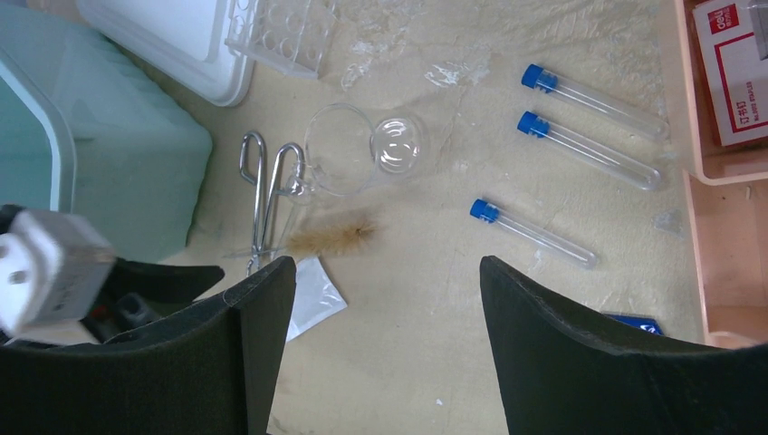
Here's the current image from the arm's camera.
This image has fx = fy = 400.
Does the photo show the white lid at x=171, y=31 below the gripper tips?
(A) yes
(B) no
B
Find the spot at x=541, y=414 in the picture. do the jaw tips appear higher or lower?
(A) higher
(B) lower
A
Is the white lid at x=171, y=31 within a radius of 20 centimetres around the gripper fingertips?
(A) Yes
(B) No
B
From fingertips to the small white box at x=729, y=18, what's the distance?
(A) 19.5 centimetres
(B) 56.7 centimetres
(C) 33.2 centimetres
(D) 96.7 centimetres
A
